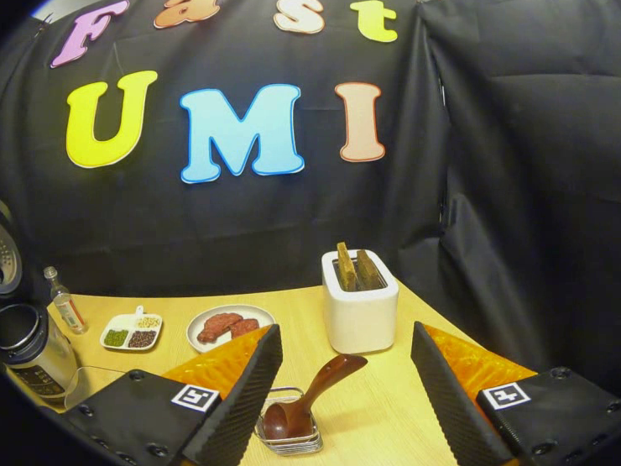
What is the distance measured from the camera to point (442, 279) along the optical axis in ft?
2.972

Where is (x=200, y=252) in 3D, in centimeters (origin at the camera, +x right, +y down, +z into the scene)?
(-33.8, 7.0, 77.2)

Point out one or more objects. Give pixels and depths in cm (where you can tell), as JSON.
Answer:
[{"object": "dark wooden spoon", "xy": [301, 407], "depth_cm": 24.8}, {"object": "wooden table", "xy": [385, 430]}, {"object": "small bottle", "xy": [65, 301]}, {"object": "small wire chopstick holder", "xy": [294, 444]}, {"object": "white toaster", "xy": [358, 307], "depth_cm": 42.2}]

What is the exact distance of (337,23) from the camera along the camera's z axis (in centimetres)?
68.7

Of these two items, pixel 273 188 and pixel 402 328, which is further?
pixel 273 188

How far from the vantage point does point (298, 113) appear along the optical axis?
748 millimetres

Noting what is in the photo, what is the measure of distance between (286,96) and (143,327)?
0.829 m

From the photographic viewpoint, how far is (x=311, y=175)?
2.639ft

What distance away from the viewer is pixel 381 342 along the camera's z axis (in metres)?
0.456

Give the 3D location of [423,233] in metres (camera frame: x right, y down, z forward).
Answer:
(0.407, 0.007, 0.916)

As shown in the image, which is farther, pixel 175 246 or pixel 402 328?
pixel 175 246

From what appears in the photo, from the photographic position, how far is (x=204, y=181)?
2.380 ft

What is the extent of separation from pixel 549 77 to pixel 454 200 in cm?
62.0

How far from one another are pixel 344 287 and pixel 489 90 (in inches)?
34.24

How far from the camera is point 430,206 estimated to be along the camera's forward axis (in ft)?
2.929

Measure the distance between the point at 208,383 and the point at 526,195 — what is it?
0.916 m

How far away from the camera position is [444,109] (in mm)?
836
